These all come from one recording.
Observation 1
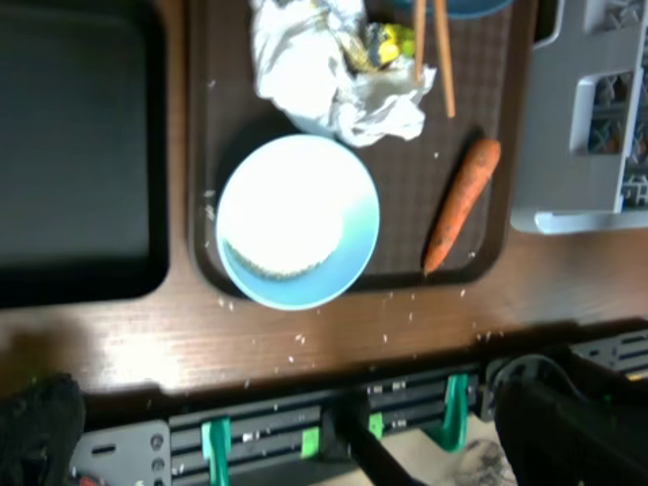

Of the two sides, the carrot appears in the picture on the right.
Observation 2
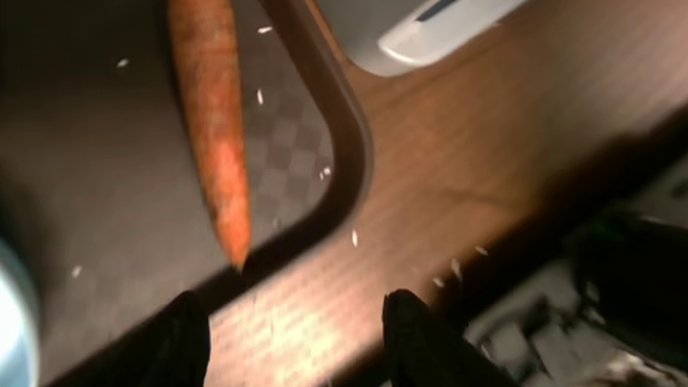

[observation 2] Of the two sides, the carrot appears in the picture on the left.
